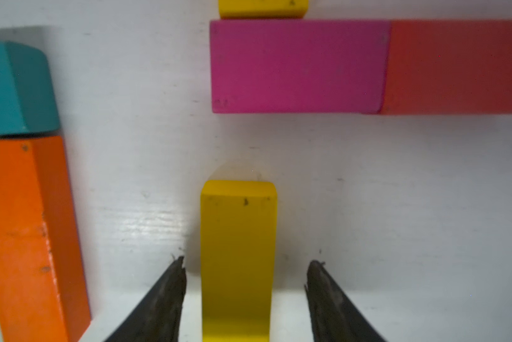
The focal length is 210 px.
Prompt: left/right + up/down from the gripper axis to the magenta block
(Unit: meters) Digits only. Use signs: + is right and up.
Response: (0.011, 0.080)

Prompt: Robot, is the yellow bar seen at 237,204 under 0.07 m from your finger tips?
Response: yes

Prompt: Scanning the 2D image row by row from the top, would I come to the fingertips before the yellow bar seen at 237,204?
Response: no

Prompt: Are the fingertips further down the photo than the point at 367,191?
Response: yes

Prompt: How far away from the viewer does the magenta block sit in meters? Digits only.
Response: 0.073

